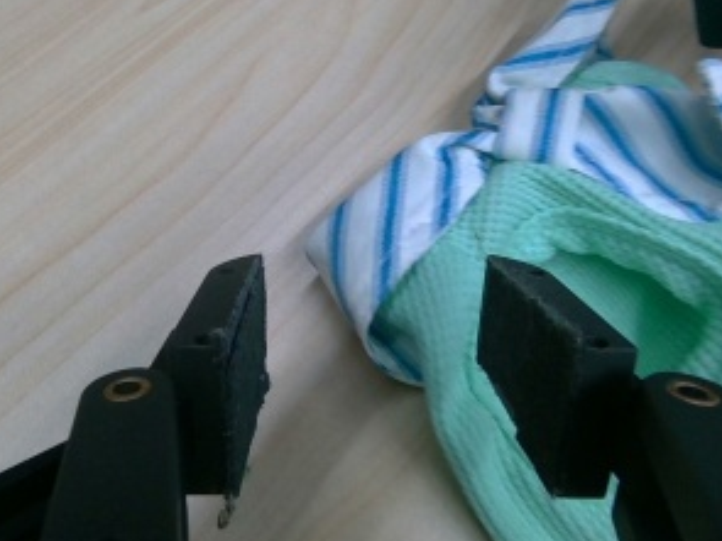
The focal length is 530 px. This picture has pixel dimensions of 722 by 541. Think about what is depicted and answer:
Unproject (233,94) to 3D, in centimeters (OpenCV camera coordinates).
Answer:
(-4.3, -6.0, 17.7)

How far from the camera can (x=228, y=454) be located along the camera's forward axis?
0.071m

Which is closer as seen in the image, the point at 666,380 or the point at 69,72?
the point at 666,380

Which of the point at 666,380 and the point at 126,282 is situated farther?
the point at 126,282

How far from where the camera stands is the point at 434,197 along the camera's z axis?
5.39 inches

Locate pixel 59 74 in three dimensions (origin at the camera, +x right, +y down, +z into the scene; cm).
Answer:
(-10.2, -6.6, 17.2)

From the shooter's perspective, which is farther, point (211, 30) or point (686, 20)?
point (686, 20)

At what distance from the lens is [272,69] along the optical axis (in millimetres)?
183

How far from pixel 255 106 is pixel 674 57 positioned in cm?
16.1

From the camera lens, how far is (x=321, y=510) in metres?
0.129

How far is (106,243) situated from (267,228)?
4.7 cm

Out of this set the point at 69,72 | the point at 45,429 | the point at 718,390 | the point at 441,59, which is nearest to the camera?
the point at 718,390

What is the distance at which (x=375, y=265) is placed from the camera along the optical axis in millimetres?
130

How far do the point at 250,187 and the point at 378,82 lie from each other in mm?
61

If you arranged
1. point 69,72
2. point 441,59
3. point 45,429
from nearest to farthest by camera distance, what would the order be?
point 45,429 → point 69,72 → point 441,59

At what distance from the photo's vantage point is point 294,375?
14.2cm

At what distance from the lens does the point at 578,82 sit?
0.165 metres

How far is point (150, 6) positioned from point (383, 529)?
0.189 metres

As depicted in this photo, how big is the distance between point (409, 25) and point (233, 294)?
15.4cm

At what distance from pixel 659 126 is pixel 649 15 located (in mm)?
105

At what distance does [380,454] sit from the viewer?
0.448 ft

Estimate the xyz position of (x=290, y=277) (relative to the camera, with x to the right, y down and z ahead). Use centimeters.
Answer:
(-2.1, 0.2, 15.3)

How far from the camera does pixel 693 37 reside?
0.704ft
